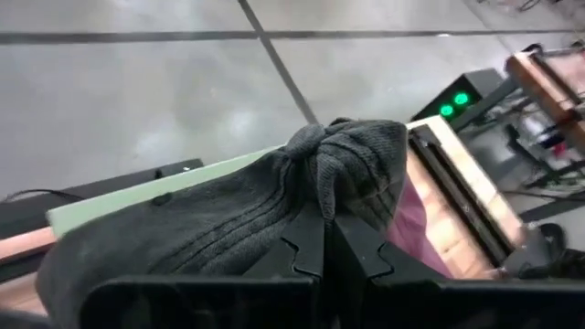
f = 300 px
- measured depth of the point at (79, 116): 1.266m.
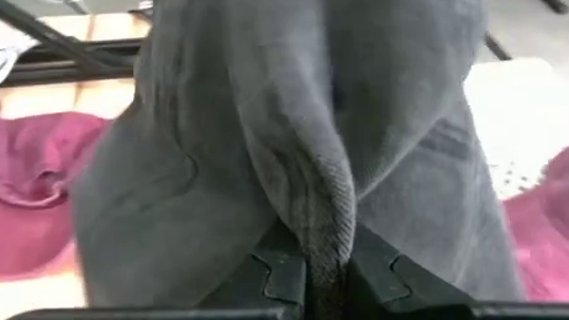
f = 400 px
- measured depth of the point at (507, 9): 2.617m.
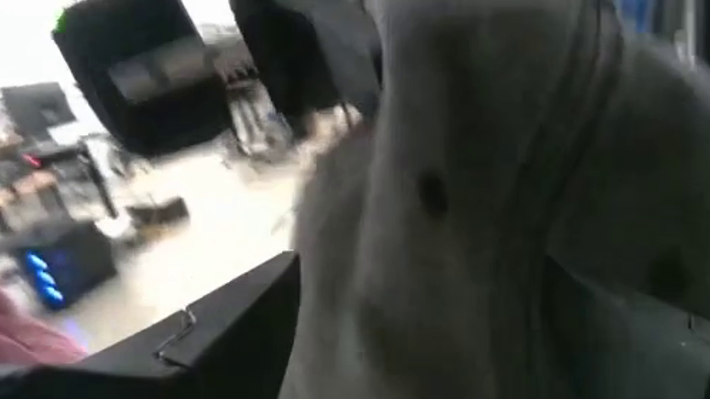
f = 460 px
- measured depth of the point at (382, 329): 0.100m.
